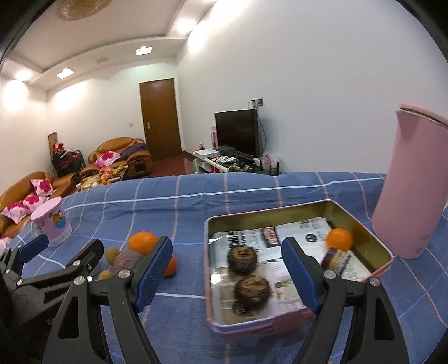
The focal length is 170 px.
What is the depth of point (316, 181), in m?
0.29
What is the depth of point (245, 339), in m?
0.11
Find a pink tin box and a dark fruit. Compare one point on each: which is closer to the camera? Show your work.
Pink tin box: pixel (262, 230), depth ≈ 24.9 cm
Dark fruit: pixel (241, 258), depth ≈ 18.8 cm
Compare the depths: 18.8 < 24.9
Closer: dark fruit
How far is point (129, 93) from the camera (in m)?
3.16
